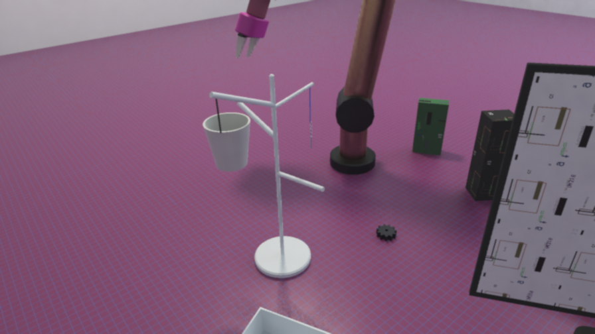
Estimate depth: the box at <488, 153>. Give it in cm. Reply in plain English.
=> Judging by eye, the box at <488, 153> is 102.6 cm from the camera.
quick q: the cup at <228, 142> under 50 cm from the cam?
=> No
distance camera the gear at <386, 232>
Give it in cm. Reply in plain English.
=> The range from the camera to the gear at <386, 232> is 97.9 cm.
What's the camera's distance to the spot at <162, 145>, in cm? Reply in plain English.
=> Judging by eye, the spot at <162, 145> is 142.1 cm from the camera.
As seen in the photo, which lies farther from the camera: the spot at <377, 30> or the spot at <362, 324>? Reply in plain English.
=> Between the spot at <377, 30> and the spot at <362, 324>, the object deeper in the scene is the spot at <377, 30>.
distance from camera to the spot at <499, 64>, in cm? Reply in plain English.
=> Looking through the camera, the spot at <499, 64> is about 205.0 cm away.
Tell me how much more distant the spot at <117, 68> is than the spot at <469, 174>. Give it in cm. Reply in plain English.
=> Seen from the camera, the spot at <117, 68> lies further off than the spot at <469, 174> by about 104.8 cm.
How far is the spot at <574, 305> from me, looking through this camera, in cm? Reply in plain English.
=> The camera is separated from the spot at <574, 305> by 63.2 cm.
